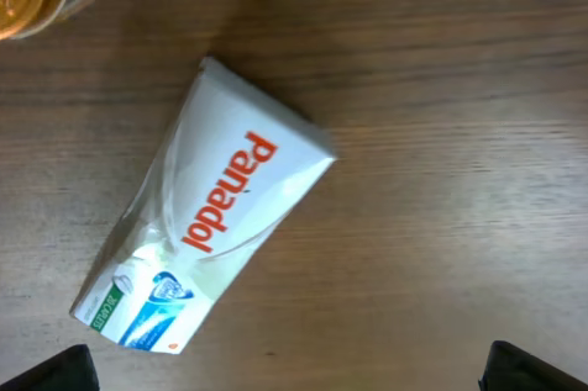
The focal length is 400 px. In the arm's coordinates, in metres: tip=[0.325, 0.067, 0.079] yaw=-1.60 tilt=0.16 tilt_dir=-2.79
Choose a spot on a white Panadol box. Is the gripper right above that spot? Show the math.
White Panadol box: at (245, 158)
Spot straight below the gripper: (282, 222)
Error right in the picture ≈ -0.012 m
Error up in the picture ≈ 0.026 m
Picture right, in the arm's axes = (cos(yaw), sin(yaw)) = (cos(-1.60), sin(-1.60)) = (-0.029, -1.000)
Picture up, in the arm's axes = (-sin(yaw), cos(yaw)) = (1.000, -0.029)
Move = error right * picture right + error up * picture up = -0.012 * (-0.029, -1.000) + 0.026 * (1.000, -0.029) = (0.026, 0.011) m
Goal = tip + move = (0.325, 0.067) + (0.026, 0.011) = (0.351, 0.078) m
Length of the move = sqrt(0.026^2 + 0.011^2) = 0.028 m
Lined up (within 0.02 m)? 0.028 >= 0.02, so no
